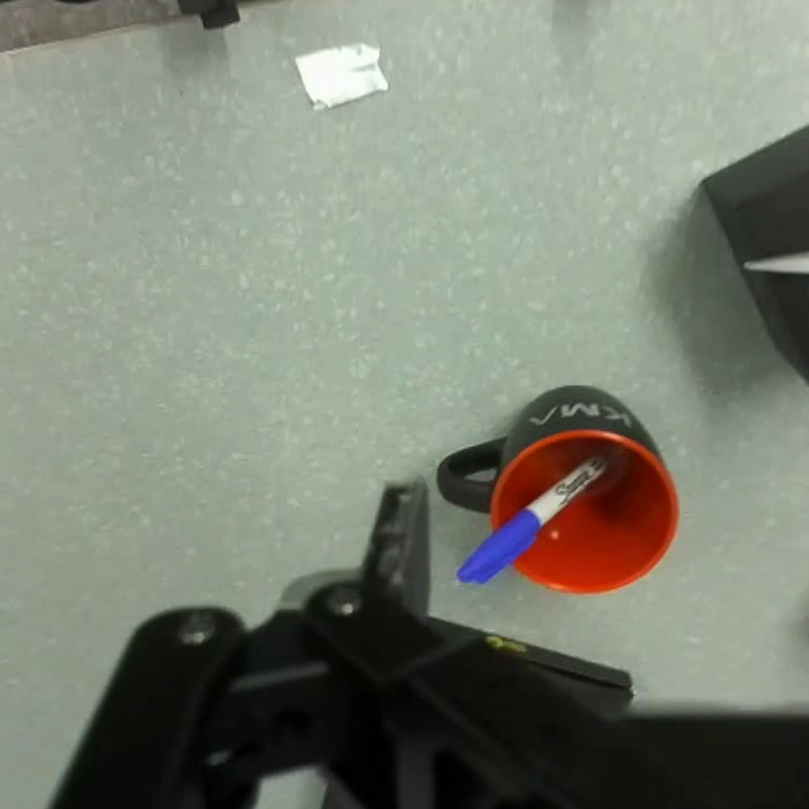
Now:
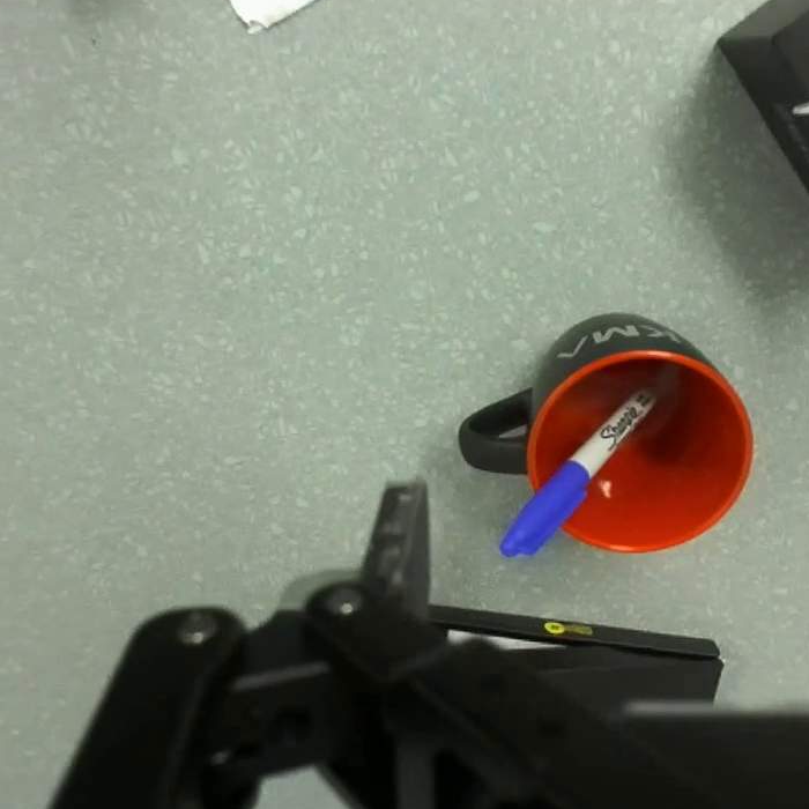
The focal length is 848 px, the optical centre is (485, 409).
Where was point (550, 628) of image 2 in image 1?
[490, 641]
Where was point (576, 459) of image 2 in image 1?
[532, 508]
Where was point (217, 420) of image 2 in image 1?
[231, 420]
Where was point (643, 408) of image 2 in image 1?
[594, 472]
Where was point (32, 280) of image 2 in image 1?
[93, 278]
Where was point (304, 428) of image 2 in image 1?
[305, 439]
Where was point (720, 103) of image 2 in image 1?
[697, 230]
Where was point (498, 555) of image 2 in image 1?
[455, 577]
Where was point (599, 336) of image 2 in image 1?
[566, 410]
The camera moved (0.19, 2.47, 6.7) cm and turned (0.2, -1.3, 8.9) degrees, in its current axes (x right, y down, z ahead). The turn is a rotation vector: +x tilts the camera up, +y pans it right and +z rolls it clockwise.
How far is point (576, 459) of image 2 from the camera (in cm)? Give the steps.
In image 1: (532, 508)
Lens distortion: small
Corrected for the turn = (532, 508) rotated by (-0.2, 1.3, -8.9) degrees = (566, 501)
Disparity in y = 501 - 459 = 42 px
Pixels from centre = 501 - 409 = 92 px
Depth = (focal length * move down - pixels from centre * move ahead) / disparity = (848 * 2.47 - 92 * 6.7) / 42 = (2094.56 - 616.4) / 42 = 1478.16 / 42 = 35.2 cm
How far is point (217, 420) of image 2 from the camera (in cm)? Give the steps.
In image 1: (231, 420)
Lens distortion: small
Corrected for the turn = (231, 420) rotated by (-0.2, 1.3, -8.9) degrees = (257, 460)
Disparity in x = 257 - 217 = 40 px
Pixels from centre = 257 - 485 = -228 px
Depth = (focal length * move right - pixels from centre * move ahead) / disparity = (848 * 0.19 - (-228) * 6.7) / 40 = (161.12 - (-1527.6)) / 40 = 1688.72 / 40 = 42.2 cm
